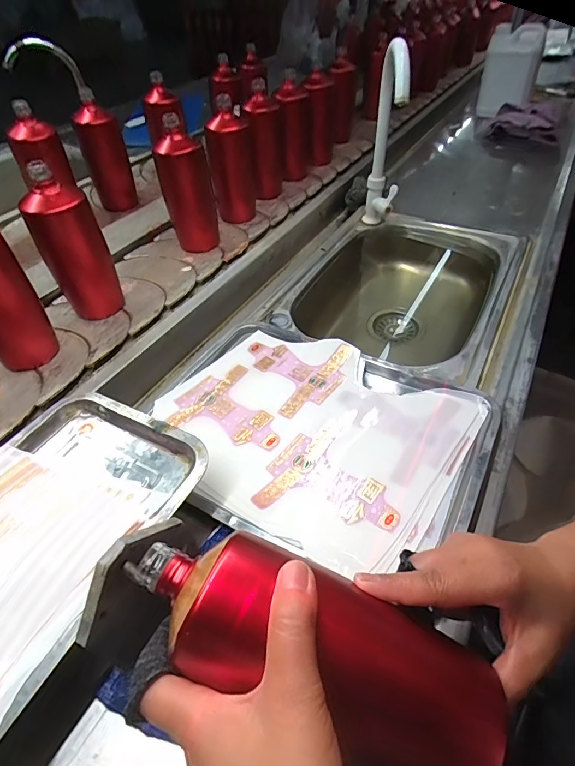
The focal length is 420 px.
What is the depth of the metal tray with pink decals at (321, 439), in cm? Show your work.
Opposite edges: (155, 401), (438, 515)
True size ≈ 35.6 cm
Size in pixels = √((438 - 155)² + (515 - 401)²) = 305 px
Distance = focal length × true size / size in pixels = 420 × 35.6 / 305 = 49.0 cm
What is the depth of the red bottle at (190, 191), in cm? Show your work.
Opposite edges: (169, 111), (199, 253)
True size ≈ 24.8 cm
Size in pixels = √((199 - 169)² + (253 - 111)²) = 145 px
Distance = focal length × true size / size in pixels = 420 × 24.8 / 145 = 71.8 cm
